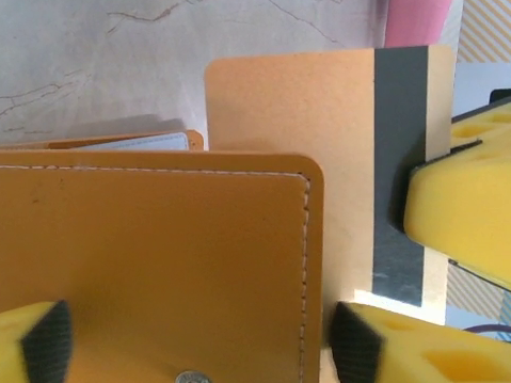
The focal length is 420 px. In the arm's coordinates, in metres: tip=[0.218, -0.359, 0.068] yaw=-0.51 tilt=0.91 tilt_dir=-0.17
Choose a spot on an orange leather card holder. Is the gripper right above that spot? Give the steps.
Orange leather card holder: at (141, 252)
Going straight down, the gripper lands at: (201, 325)
Error right in the picture ≈ -0.013 m
Error up in the picture ≈ 0.020 m
Picture right, in the arm's axes = (cos(yaw), sin(yaw)) = (cos(-0.51), sin(-0.51)) = (0.873, -0.488)
Picture up, in the arm's axes = (-sin(yaw), cos(yaw)) = (0.488, 0.873)
Move = error right × picture right + error up × picture up = -0.013 × (0.873, -0.488) + 0.020 × (0.488, 0.873) = (-0.002, 0.024) m
New position = tip + move = (0.218, -0.359) + (-0.002, 0.024) = (0.216, -0.335) m
Length of the move = √((-0.002)² + 0.024²) = 0.024 m
Lined up (within 0.02 m)? 0.024 ≥ 0.02, so no
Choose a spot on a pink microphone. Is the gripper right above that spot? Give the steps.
Pink microphone: at (422, 11)
Going straight down, the gripper lands at: (201, 325)
Error right in the picture ≈ 0.219 m
Error up in the picture ≈ 0.095 m
Picture right, in the arm's axes = (cos(yaw), sin(yaw)) = (cos(-0.51), sin(-0.51)) = (0.873, -0.488)
Picture up, in the arm's axes = (-sin(yaw), cos(yaw)) = (0.488, 0.873)
Move = error right × picture right + error up × picture up = 0.219 × (0.873, -0.488) + 0.095 × (0.488, 0.873) = (0.238, -0.024) m
New position = tip + move = (0.218, -0.359) + (0.238, -0.024) = (0.456, -0.383) m
Length of the move = √(0.238² + (-0.024)²) = 0.239 m
Lined up (within 0.02 m)? 0.239 ≥ 0.02, so no
